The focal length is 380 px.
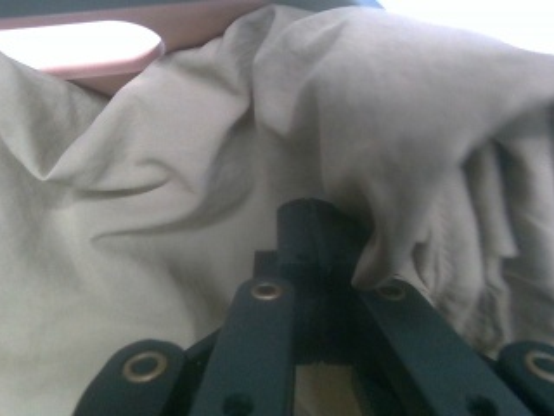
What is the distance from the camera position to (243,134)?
125 millimetres

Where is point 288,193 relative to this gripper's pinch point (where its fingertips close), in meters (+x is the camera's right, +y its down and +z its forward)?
(-0.004, -0.012, 0.005)

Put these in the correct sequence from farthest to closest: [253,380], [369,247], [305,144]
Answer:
1. [305,144]
2. [369,247]
3. [253,380]

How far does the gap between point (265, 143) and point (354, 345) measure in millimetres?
66

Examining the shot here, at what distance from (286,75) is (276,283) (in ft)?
0.21

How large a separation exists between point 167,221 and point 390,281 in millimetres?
76

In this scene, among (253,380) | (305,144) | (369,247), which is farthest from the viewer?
(305,144)

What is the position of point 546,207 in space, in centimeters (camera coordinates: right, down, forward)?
(6.8, 0.0, 9.6)

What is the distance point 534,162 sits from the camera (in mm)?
95

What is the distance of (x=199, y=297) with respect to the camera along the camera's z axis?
4.73 inches

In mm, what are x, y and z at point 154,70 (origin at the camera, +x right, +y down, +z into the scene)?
(-41, -46, 124)

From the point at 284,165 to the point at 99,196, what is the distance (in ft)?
0.21

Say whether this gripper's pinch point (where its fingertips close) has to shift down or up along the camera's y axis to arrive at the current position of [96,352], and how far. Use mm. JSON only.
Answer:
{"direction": "down", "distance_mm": 38}

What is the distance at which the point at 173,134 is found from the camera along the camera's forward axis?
12.3 cm

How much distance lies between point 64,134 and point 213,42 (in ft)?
0.20

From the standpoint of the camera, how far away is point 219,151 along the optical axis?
0.402 feet

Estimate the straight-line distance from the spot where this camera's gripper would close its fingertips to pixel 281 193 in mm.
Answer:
15

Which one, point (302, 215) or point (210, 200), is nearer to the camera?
point (302, 215)

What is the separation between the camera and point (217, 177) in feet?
0.40

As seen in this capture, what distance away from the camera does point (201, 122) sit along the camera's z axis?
0.401 ft

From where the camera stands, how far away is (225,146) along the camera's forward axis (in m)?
0.12

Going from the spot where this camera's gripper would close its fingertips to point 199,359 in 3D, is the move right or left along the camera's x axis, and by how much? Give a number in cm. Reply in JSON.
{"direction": "left", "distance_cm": 2.1}

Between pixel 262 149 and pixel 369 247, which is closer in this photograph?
pixel 369 247

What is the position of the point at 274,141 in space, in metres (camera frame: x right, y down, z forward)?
(-0.001, -0.020, 0.116)

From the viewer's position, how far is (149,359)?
2.38 inches

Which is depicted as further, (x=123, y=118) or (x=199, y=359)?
(x=123, y=118)

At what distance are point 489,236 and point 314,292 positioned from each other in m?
0.05
